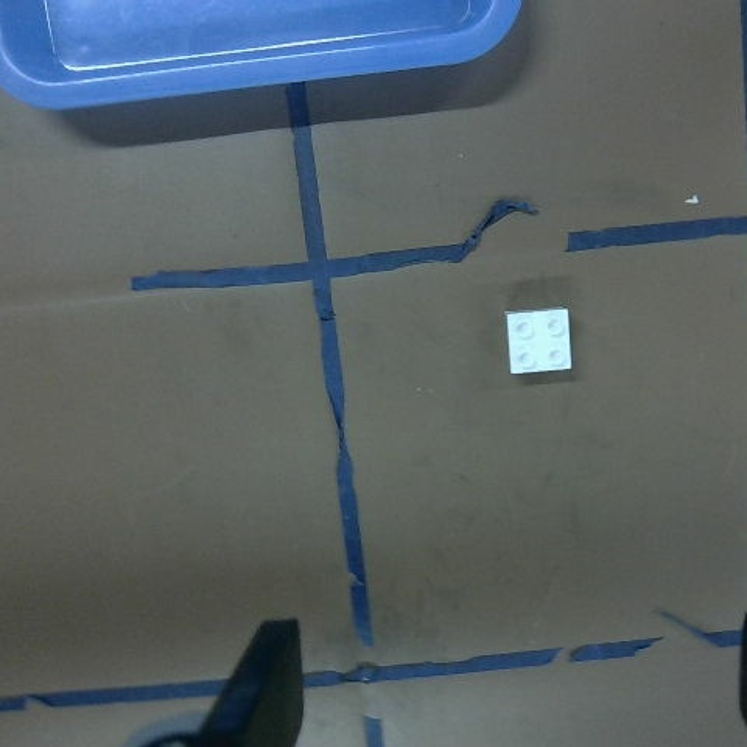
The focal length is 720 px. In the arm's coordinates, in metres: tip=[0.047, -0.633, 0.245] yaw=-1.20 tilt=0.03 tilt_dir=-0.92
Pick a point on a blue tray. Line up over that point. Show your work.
Blue tray: at (53, 53)
Spot straight below the gripper: (474, 432)
Error right in the image ~ -0.212 m
Error up in the image ~ 0.205 m
Image right, in the arm's axes = (cos(yaw), sin(yaw)) = (cos(-1.20), sin(-1.20)) = (0.362, -0.932)
Image up, in the arm's axes = (-sin(yaw), cos(yaw)) = (0.932, 0.362)
Move = error right * image right + error up * image up = -0.212 * (0.362, -0.932) + 0.205 * (0.932, 0.362) = (0.114, 0.272) m
Goal = tip + move = (0.047, -0.633) + (0.114, 0.272) = (0.161, -0.361) m
Distance to move = sqrt(0.114**2 + 0.272**2) = 0.295 m
Lined up before the move (within 0.02 m)? 0.295 >= 0.02, so no
